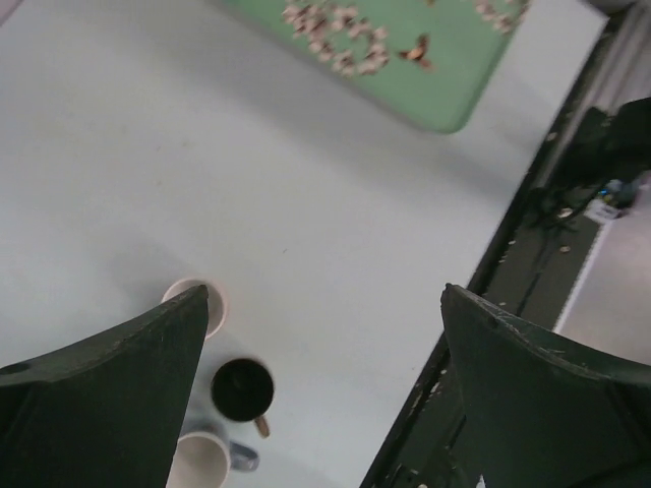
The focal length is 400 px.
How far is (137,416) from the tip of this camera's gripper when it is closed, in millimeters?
74

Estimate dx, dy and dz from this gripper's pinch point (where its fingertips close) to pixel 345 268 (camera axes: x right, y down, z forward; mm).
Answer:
(24, 11, 386)

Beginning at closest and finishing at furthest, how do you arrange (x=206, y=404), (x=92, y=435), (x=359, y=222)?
1. (x=92, y=435)
2. (x=206, y=404)
3. (x=359, y=222)

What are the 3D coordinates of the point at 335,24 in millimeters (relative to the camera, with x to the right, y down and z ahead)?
(9, -321, 569)

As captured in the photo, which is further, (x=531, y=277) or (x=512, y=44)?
(x=512, y=44)

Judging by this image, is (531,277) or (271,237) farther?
(531,277)

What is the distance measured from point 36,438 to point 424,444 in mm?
546

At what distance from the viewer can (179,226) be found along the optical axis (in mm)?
508

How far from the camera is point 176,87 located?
1.728 feet

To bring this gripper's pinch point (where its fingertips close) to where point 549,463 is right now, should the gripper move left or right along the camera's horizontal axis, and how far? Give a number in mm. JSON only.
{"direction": "right", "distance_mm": 45}

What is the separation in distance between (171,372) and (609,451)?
0.105 m

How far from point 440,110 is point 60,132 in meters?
0.514

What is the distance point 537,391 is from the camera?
81mm

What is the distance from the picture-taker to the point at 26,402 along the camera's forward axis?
0.061 m

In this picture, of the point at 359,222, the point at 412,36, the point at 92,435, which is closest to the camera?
the point at 92,435

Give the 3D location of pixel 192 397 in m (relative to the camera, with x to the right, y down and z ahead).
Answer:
(-0.168, 0.185, 0.488)

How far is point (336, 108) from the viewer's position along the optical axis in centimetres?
55.8

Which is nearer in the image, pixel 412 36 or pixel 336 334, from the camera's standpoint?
pixel 336 334

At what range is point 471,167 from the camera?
58.2 cm

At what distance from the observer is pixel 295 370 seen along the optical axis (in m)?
0.512

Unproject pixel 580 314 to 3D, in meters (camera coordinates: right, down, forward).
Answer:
(0.370, 0.099, 0.580)

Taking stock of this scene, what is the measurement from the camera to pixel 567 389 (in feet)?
0.232

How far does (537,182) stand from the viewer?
23.28 inches

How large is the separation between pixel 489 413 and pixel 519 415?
0.058ft

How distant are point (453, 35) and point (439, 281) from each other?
37.3cm

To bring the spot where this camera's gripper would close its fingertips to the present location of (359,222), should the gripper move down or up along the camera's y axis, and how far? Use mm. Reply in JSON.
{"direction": "up", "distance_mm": 52}

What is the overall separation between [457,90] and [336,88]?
18.4 centimetres
